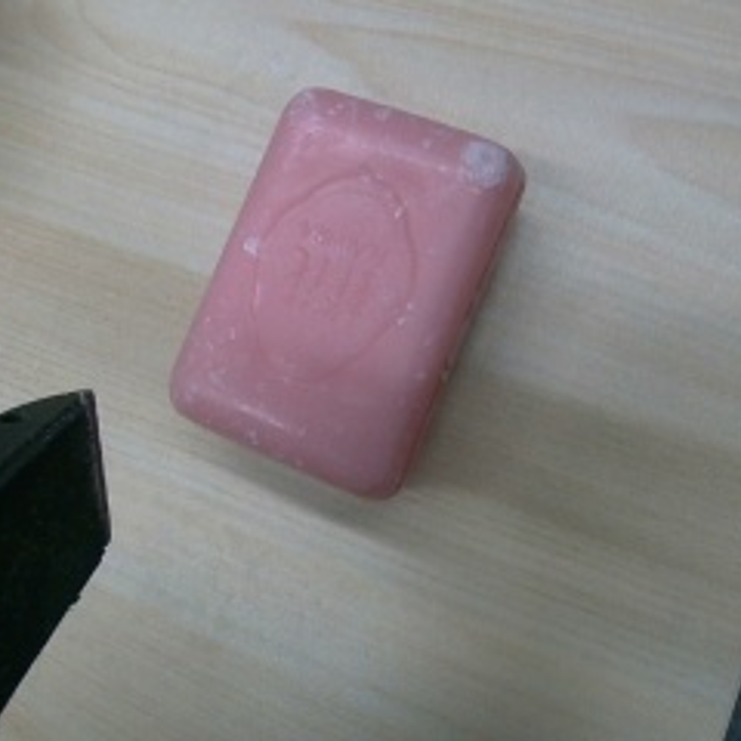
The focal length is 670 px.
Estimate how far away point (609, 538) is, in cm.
14.4
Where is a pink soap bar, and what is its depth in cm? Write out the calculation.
Position in the image: (350, 279)
Opposite edges: (275, 456), (415, 117)
Apparent size = √((415 - 275)² + (456 - 117)²) = 367 px
Physical size ≈ 7.3 cm
Depth = focal length · physical size / apparent size = 670 · 7.3 / 367 = 13.3 cm
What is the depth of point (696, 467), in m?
0.142
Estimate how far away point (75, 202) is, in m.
0.178
